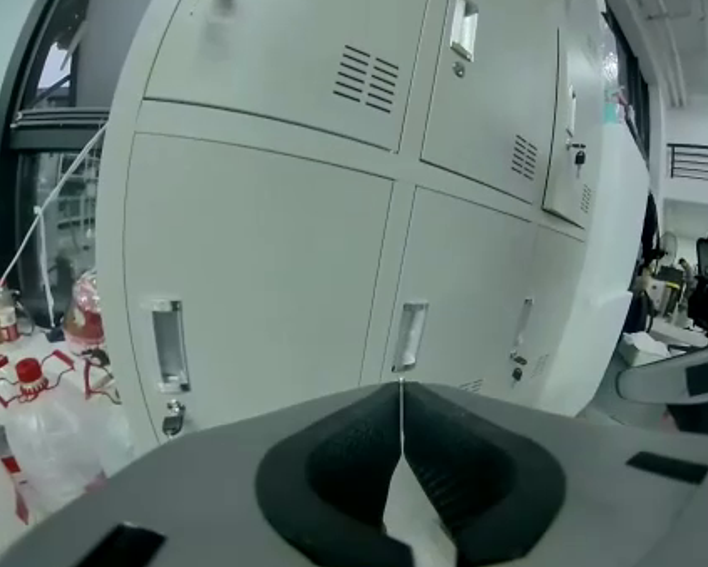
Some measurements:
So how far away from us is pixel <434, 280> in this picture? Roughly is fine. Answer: About 0.37m from the camera.
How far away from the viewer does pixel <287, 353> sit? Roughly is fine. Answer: Somewhere near 0.32m.
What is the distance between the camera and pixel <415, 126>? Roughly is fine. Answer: Maybe 0.28m.
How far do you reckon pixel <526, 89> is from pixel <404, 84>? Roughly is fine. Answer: It's about 0.28m.
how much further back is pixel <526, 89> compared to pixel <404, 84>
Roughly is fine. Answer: Roughly 0.06m.
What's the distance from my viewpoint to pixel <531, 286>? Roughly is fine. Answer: Roughly 0.48m.
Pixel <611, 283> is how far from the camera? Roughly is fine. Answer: The depth is 0.60m.
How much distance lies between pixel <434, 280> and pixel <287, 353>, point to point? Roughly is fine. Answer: That's roughly 0.23m.
